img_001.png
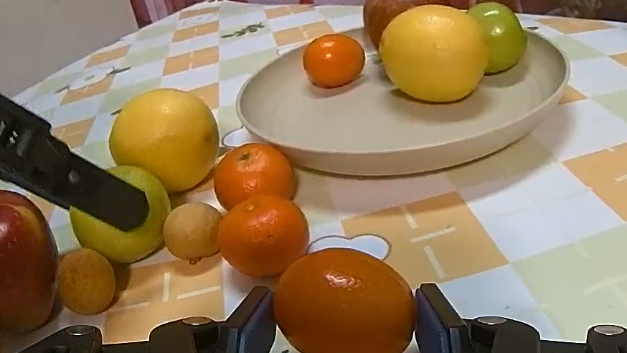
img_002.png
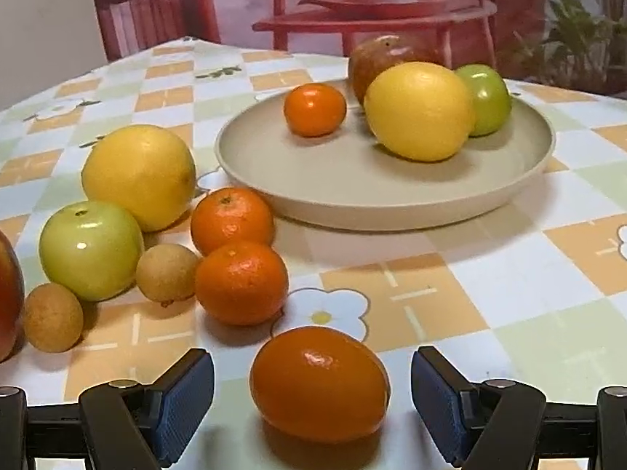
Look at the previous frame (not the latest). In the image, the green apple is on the right.
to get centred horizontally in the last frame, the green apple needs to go right.
